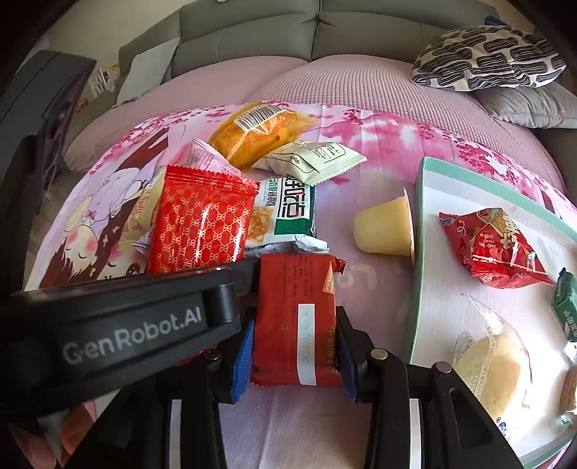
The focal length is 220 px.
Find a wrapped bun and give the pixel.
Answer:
(490, 364)

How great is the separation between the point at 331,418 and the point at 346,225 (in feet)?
0.40

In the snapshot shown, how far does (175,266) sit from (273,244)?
0.183 feet

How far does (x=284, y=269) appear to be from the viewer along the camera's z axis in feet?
0.38

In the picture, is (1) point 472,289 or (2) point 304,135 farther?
(2) point 304,135

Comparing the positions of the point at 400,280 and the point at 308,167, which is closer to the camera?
the point at 400,280

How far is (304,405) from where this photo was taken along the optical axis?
9.9 centimetres

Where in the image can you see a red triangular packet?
(494, 245)

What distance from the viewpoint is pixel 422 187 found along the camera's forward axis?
12.5 cm

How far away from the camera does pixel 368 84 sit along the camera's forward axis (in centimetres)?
28.9

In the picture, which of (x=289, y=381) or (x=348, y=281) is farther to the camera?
(x=348, y=281)

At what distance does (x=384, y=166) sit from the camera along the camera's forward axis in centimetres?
17.8

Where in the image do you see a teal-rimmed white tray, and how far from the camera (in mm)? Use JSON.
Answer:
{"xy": [418, 253], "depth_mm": 108}

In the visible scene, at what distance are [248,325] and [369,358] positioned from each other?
5.4 cm

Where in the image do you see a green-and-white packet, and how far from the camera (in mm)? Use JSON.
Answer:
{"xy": [285, 213], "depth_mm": 132}

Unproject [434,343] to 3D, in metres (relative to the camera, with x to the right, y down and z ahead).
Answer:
(0.082, 0.051, 0.102)

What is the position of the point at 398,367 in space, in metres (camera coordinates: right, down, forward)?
(0.038, 0.041, 0.067)

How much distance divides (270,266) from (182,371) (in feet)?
0.23

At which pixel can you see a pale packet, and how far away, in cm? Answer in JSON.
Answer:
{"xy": [310, 159], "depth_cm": 15.0}

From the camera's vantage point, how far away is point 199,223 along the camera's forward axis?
0.366 ft

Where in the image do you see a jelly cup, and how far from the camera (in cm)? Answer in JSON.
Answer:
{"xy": [386, 227], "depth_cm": 11.7}

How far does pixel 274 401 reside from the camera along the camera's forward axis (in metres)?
0.10

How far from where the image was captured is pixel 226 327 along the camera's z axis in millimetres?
49
